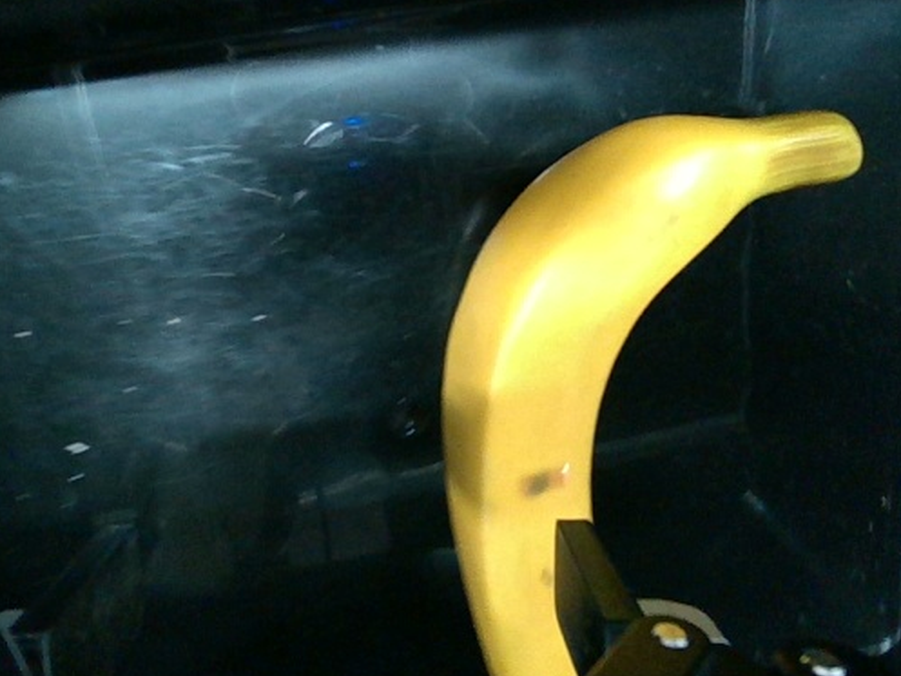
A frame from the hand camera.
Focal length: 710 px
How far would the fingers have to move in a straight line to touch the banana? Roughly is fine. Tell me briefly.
Looks like 9 centimetres.
